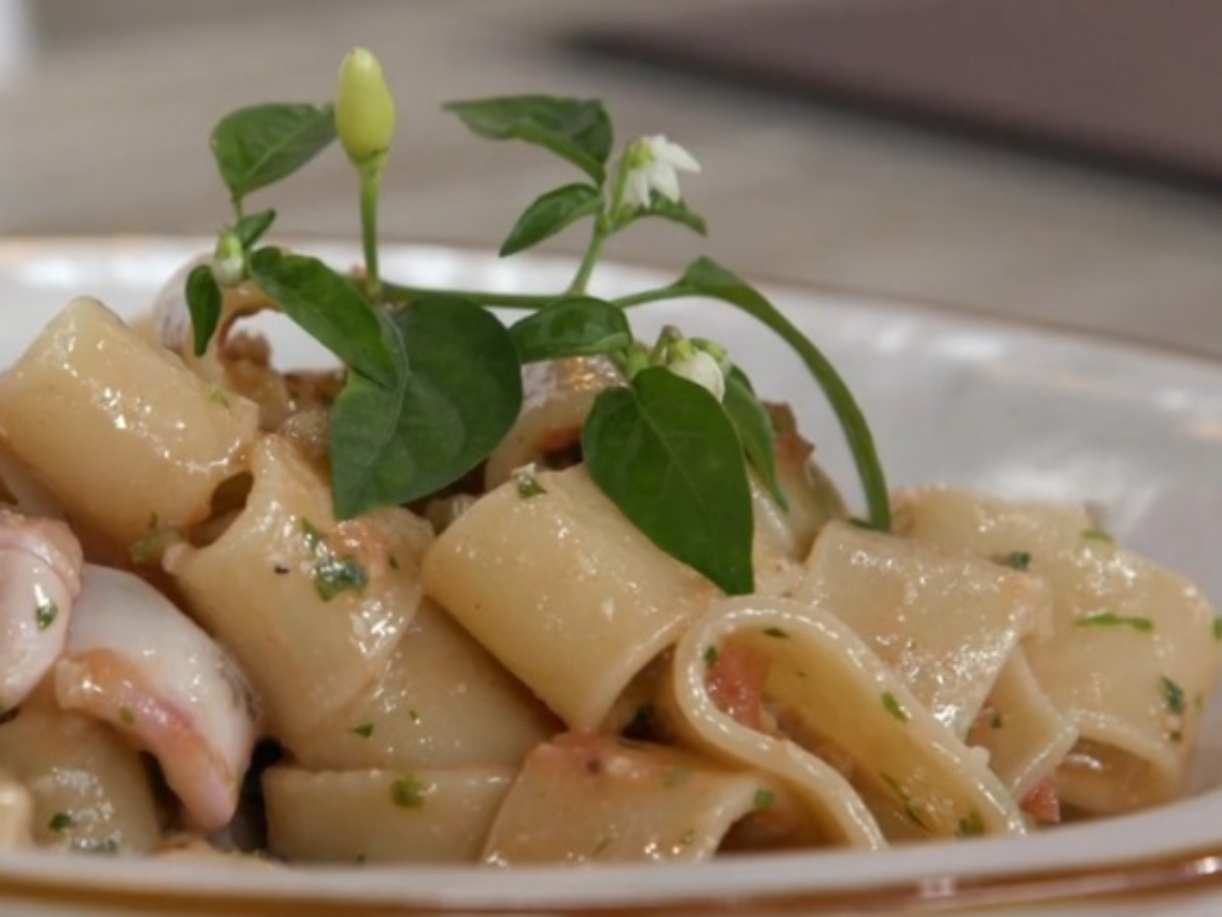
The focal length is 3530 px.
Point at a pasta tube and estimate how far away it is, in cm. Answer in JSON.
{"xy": [827, 724], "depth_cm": 40.9}
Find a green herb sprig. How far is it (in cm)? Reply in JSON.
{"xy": [475, 359], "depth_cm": 39.5}
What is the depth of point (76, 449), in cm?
40.8
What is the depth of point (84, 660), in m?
0.383
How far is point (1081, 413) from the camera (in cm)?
52.6
